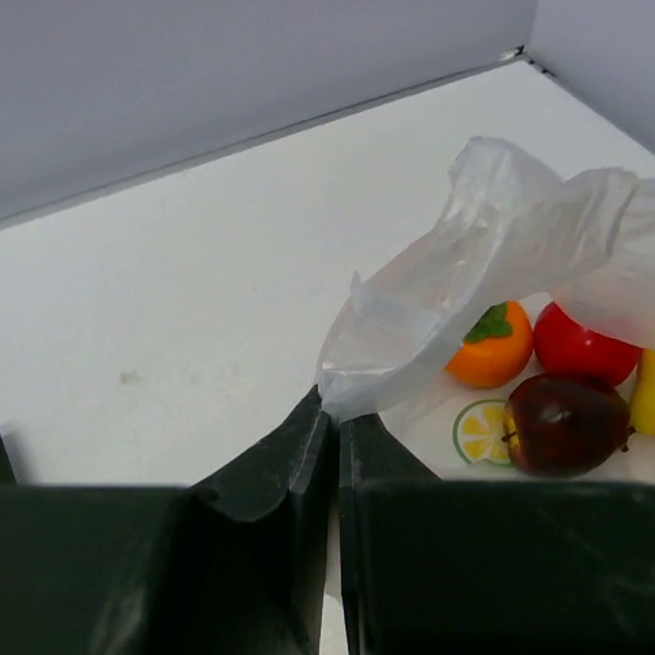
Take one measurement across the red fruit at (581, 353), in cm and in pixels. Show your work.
Actual span ≈ 7.7 cm
Edge pixels: (533, 328), (626, 377)
Apparent span = √((626 - 533)² + (377 - 328)²) = 105 px
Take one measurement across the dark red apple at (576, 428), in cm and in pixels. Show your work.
Actual span ≈ 7.9 cm
Edge pixels: (512, 421), (628, 434)
Apparent span = √((628 - 512)² + (434 - 421)²) = 117 px
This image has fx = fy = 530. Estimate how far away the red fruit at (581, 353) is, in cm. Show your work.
Depth = focal length × actual span / apparent span = 530 × 7.7 / 105 = 38.9 cm
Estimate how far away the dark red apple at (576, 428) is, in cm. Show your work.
Depth = focal length × actual span / apparent span = 530 × 7.9 / 117 = 35.8 cm
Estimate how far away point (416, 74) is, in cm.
70.2
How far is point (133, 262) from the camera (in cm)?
54.7
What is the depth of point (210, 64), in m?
0.57
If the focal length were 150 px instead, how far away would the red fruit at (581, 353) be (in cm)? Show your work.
Depth = focal length × actual span / apparent span = 150 × 7.7 / 105 = 11.0 cm
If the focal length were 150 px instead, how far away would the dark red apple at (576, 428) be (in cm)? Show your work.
Depth = focal length × actual span / apparent span = 150 × 7.9 / 117 = 10.1 cm
